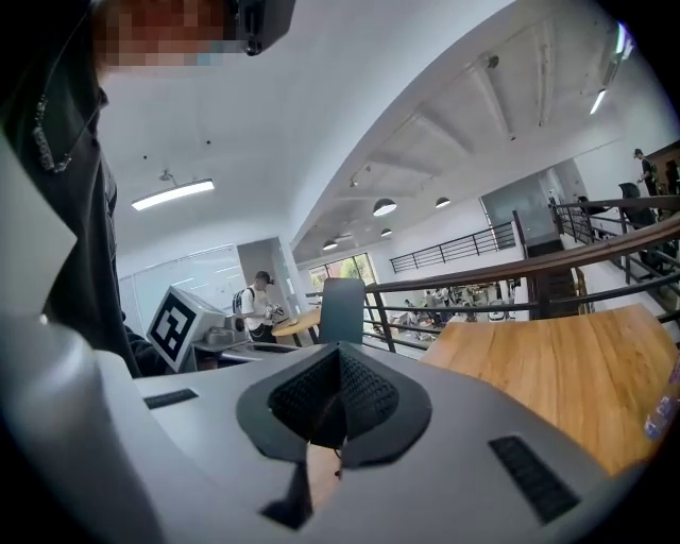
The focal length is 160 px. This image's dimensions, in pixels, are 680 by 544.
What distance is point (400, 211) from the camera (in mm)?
6808

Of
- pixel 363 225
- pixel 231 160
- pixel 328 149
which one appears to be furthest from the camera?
pixel 363 225

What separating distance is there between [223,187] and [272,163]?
1073 mm

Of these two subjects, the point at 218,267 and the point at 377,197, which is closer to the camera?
the point at 218,267

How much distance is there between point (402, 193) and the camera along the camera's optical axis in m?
5.77

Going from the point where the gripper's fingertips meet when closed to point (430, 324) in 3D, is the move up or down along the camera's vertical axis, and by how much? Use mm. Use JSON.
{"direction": "down", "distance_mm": 2228}

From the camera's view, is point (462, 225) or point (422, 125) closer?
point (422, 125)

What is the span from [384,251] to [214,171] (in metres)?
7.59

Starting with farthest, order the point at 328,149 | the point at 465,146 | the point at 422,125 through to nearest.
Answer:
the point at 465,146
the point at 422,125
the point at 328,149

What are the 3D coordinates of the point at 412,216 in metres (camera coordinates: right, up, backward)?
(3.201, 2.263, -6.596)

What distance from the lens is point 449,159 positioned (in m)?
4.03

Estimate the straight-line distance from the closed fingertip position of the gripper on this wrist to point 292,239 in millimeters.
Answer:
3185

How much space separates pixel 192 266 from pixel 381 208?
3728 mm

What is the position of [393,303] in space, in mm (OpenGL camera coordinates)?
(2298, -1553, -6660)

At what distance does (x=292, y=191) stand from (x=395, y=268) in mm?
6720

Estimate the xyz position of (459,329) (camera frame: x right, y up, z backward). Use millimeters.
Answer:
(590, -310, -662)

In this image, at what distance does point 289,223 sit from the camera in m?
3.10

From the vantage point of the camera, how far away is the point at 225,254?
8.643ft

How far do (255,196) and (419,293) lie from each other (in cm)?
770.3

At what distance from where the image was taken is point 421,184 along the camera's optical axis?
5351 millimetres

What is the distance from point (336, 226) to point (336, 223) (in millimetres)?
127

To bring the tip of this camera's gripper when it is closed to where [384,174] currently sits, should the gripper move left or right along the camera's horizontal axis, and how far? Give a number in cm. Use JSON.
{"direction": "right", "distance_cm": 129.6}

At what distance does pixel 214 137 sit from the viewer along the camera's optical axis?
1617 mm

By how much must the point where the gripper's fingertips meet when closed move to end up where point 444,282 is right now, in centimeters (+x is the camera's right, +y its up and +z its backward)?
(65.2, -3.8, -78.7)

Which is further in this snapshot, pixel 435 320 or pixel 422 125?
pixel 435 320

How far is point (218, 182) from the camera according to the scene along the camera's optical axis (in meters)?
2.42

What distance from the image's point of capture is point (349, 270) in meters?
7.71
